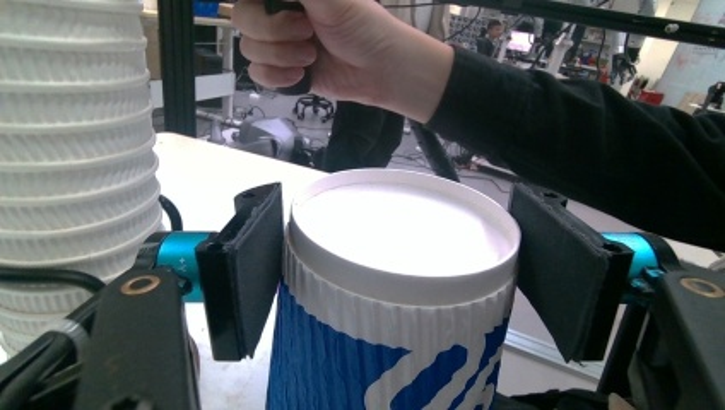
- what depth is the spot at pixel (207,253) at
(A) 4.4 centimetres
(B) 7.1 centimetres
- (B) 7.1 centimetres
- Can you tell if the spot at pixel (577,380) is more than 72 centimetres away from the camera?
(A) No
(B) Yes
- (B) Yes
- The spot at pixel (722,163) from the spot at pixel (219,69), distance?
(A) 292.5 centimetres
(B) 562.8 centimetres
- (A) 292.5 centimetres
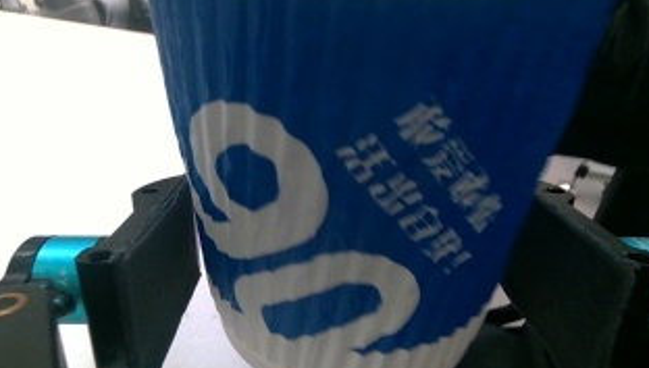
- what depth is the spot at pixel (117,215) at
(A) 27.8 centimetres
(B) 60.9 centimetres
- (A) 27.8 centimetres
- Can you tell if the spot at pixel (53,219) is more than 70 centimetres away from the camera?
(A) No
(B) Yes
- (A) No
- The spot at pixel (15,111) from the spot at pixel (163,111), distance?
(A) 11.3 centimetres
(B) 20.7 centimetres
- (A) 11.3 centimetres
